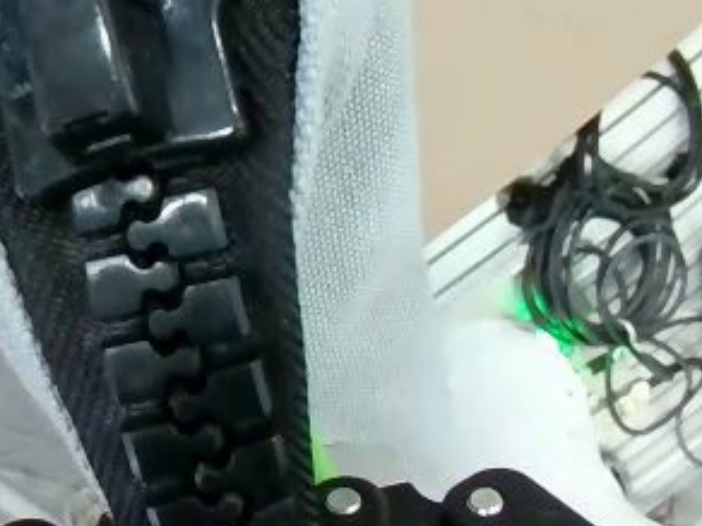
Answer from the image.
**How far apart are the oversized black zipper at pixel (152, 294) and pixel (609, 214) in real space, point to point? I need it in mm.**
Approximately 649 millimeters

**How far apart are pixel (647, 327) and pixel (364, 226) in real space, point to point? I need it in mm.**
Approximately 651 millimeters

**How far apart are pixel (655, 479) and pixel (662, 207) in real space, point to point? I need it in mm.**
Approximately 343 millimeters

